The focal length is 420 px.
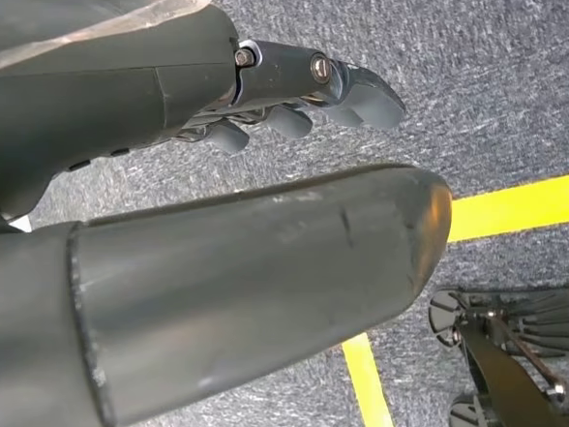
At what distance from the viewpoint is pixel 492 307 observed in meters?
0.609

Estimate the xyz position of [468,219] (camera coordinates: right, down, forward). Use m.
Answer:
(0.280, 0.009, 0.625)

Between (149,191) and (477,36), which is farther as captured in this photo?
(149,191)

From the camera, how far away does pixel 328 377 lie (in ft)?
2.835

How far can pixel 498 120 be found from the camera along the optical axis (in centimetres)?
57.5

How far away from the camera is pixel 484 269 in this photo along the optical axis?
62.6 centimetres

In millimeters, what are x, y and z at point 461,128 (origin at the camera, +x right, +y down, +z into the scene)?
(258, -124, 605)

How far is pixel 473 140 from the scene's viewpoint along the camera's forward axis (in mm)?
600

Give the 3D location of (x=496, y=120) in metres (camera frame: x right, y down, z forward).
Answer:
(0.297, -0.130, 0.576)

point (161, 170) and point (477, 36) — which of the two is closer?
point (477, 36)

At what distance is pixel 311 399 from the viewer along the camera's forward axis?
90.5 centimetres

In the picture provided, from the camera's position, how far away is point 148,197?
1.078 meters

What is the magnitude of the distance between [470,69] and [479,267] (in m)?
0.292

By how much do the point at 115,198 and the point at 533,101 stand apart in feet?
3.328

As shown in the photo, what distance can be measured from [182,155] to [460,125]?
615 mm

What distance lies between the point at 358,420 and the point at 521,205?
21.30 inches

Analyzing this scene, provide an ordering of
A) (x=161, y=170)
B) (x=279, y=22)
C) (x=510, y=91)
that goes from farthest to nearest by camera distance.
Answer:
(x=161, y=170) > (x=279, y=22) > (x=510, y=91)

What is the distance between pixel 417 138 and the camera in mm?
647

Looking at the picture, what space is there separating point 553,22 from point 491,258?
32.4 centimetres

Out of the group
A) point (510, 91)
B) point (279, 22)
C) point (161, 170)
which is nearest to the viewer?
point (510, 91)

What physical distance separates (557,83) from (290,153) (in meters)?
0.435

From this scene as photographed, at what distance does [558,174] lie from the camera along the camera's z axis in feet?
1.795

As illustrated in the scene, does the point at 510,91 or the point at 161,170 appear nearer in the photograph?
the point at 510,91
